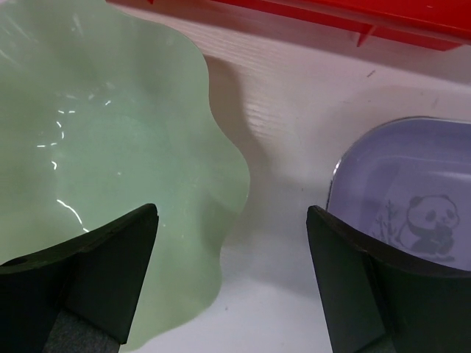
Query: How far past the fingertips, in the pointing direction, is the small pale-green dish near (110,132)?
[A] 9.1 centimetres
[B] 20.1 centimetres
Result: [A]
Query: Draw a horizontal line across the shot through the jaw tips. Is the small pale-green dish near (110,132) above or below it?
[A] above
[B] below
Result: [A]
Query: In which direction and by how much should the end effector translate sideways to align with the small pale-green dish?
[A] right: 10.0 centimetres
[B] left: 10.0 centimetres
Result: [B]
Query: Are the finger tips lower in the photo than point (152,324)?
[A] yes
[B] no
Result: [B]
